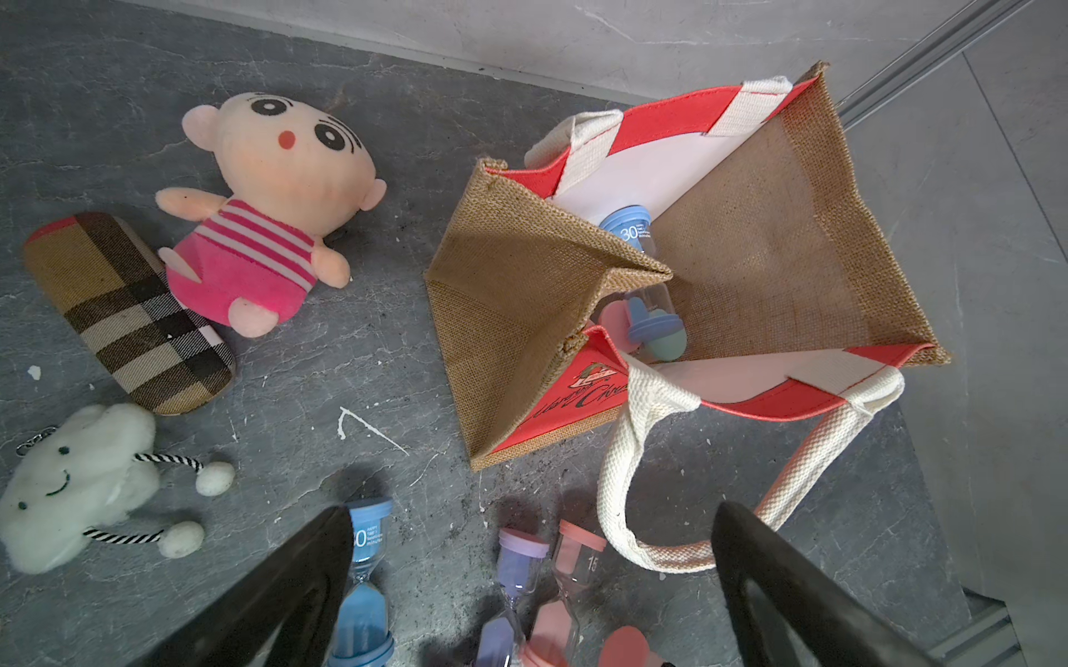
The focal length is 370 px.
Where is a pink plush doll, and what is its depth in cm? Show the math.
Pixel: (272, 214)
Endpoints: (217, 323), (305, 103)
Apparent size = √((305 − 217)² + (323 − 103)²) = 237 px
Real size ≈ 17.1 cm
Depth = focal length × real size ÷ apparent size = 370 × 17.1 ÷ 237 = 26.7 cm
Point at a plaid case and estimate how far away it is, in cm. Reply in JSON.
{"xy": [126, 312], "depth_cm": 26.3}
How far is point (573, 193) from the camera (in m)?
0.234
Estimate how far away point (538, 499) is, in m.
0.355
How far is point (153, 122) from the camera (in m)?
0.335
